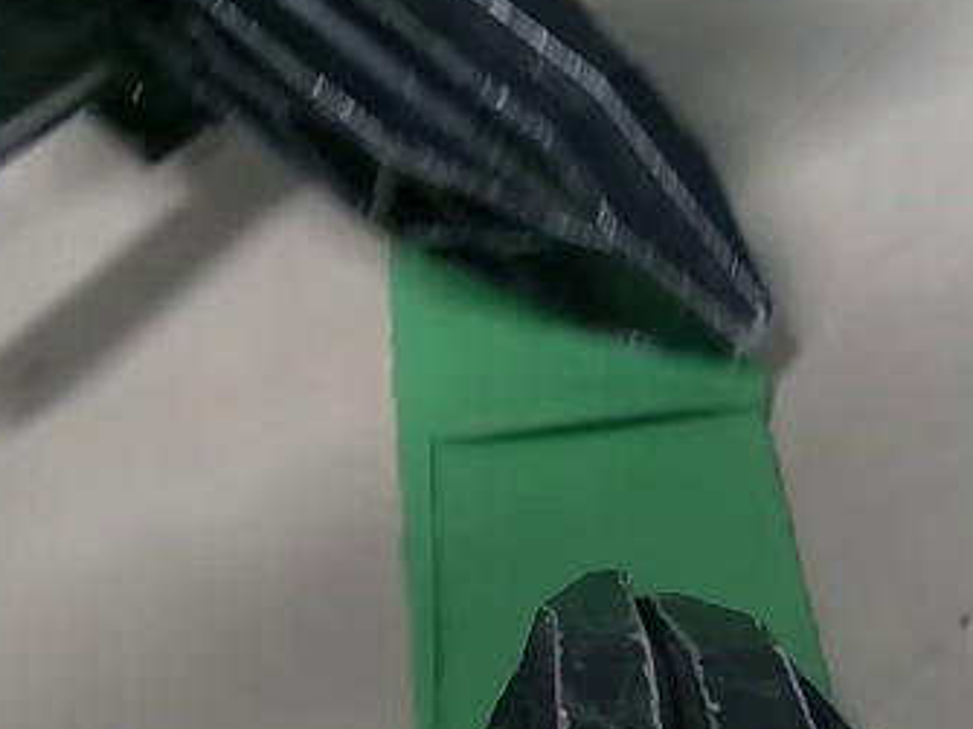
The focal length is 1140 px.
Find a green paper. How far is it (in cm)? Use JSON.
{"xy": [567, 454], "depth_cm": 11.8}
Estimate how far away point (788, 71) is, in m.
0.14
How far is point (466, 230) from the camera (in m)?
0.12
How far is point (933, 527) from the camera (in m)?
0.11
